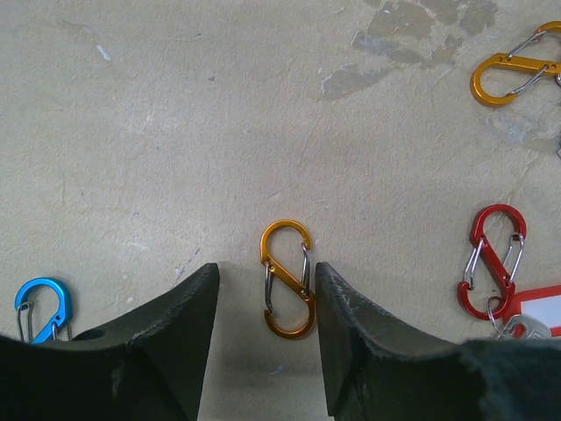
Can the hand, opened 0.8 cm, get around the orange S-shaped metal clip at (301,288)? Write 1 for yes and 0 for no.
0
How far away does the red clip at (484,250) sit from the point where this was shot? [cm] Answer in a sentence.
From the lens, the red clip at (484,250) is about 14.7 cm away.
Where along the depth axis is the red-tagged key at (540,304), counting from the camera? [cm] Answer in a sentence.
From the viewpoint of this photo, the red-tagged key at (540,304) is 14.7 cm away.
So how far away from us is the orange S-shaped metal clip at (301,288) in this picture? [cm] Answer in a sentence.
Relative to the camera, the orange S-shaped metal clip at (301,288) sits at a depth of 15.0 cm.
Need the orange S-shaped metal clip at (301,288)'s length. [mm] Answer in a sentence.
The estimated length of the orange S-shaped metal clip at (301,288) is 52 mm.
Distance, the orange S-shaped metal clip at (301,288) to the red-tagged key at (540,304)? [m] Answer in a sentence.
The Euclidean distance from the orange S-shaped metal clip at (301,288) to the red-tagged key at (540,304) measures 0.105 m.
